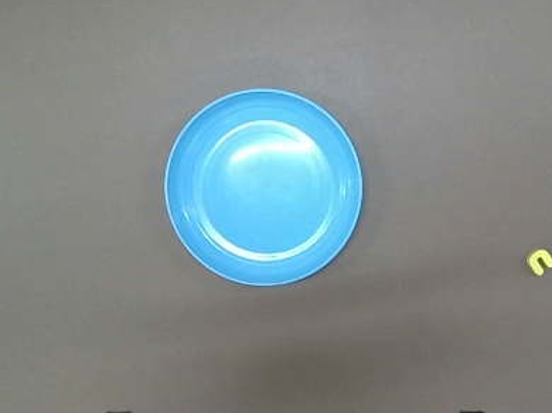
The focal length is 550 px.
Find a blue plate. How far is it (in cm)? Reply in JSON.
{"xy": [263, 178], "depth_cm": 56.3}
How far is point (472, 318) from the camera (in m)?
0.59
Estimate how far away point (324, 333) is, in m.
0.58
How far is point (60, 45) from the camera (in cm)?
55.5
